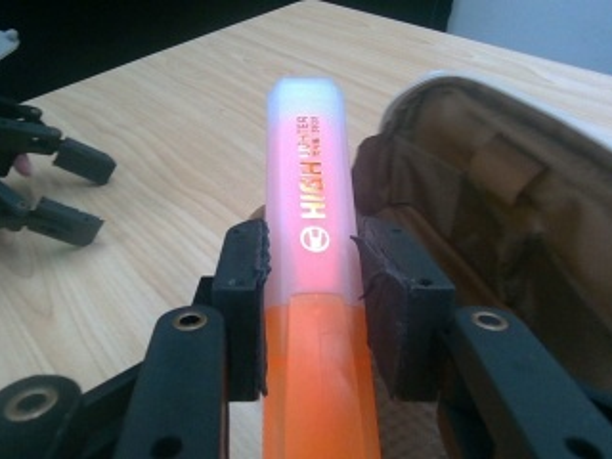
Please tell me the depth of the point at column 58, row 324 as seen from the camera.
9.0 in

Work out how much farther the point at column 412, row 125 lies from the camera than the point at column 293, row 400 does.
5.8 in

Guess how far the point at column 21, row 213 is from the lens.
9.1 in

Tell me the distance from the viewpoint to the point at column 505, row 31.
63.3 in

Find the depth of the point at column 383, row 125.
8.9 in

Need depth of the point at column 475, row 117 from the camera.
7.2 in

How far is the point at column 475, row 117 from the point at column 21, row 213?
9.7 in

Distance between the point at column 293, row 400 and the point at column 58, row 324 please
8.3 in

